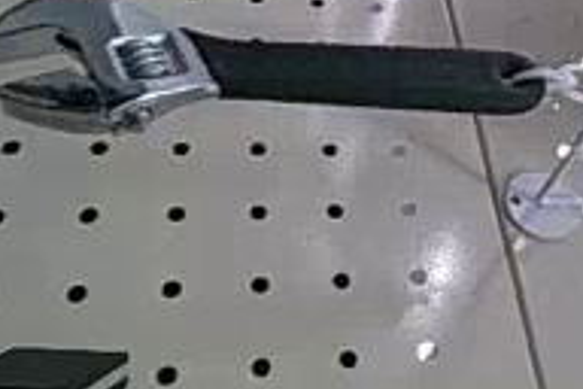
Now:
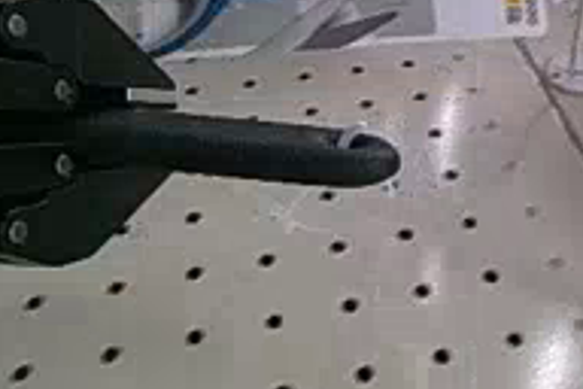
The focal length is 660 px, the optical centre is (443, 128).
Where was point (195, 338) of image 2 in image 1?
hidden
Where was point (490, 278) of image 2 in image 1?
hidden
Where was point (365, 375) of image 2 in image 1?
[185, 152]
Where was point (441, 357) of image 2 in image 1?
[258, 149]
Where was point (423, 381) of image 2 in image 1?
[236, 166]
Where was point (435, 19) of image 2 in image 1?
out of view
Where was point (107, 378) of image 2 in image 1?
out of view
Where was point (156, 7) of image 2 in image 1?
out of view
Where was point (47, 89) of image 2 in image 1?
on the gripper
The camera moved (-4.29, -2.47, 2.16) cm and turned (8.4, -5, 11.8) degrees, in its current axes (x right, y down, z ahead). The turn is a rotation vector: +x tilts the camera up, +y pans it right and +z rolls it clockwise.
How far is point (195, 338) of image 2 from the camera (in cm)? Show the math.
Same point in image 1: hidden, so can't triangulate
Estimated depth: about 24.5 cm
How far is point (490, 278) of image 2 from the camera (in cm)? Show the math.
Same point in image 1: hidden, so can't triangulate
Estimated depth: about 27.2 cm
